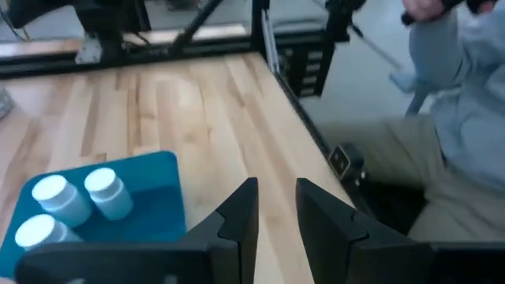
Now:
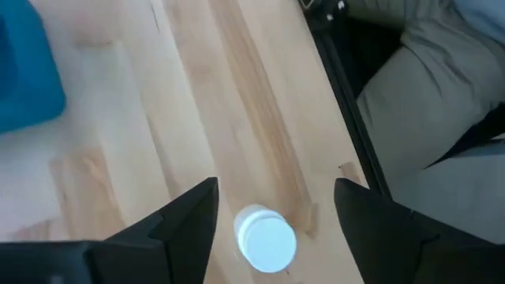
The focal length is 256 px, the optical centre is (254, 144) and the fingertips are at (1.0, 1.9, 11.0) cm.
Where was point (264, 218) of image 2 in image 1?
out of view
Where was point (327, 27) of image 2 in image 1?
[357, 189]
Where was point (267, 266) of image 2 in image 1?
out of view
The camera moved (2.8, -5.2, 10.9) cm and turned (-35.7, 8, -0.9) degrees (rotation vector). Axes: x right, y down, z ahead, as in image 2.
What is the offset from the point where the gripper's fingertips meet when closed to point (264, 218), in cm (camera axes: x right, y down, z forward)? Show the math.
In image 1: out of view, so can't triangulate
Depth ≈ 18.4 cm
Right of the camera = (x - centre x) × depth / focal length = (264 - 254) × 18.4 / 256 = 0.7 cm
Down from the camera = (y - centre y) × depth / focal length = (218 - 144) × 18.4 / 256 = 5.3 cm
Offset = (right, down, depth) - fingertips = (0.7, 5.3, 18.4) - (1.0, 1.9, 11.0) = (-0.3, 3.4, 7.4) cm
Between the fingers? no
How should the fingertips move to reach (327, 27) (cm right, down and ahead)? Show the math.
In image 1: (357, 189)
Lens distortion: small
Without the rotation = (357, 189) rotated by (35.7, -8, 0.9) degrees = (324, 24)
Parallax in x = 324 - 327 = -3 px, too small to triangulate
Depth ≈ 30.2 cm
Right of the camera = (x - centre x) × depth / focal length = (327 - 254) × 30.2 / 256 = 8.6 cm
Down from the camera = (y - centre y) × depth / focal length = (27 - 144) × 30.2 / 256 = -13.8 cm
Offset = (right, down, depth) - fingertips = (8.6, -13.8, 30.2) - (1.0, 1.9, 11.0) = (7.6, -15.7, 19.2) cm
Between the fingers? no
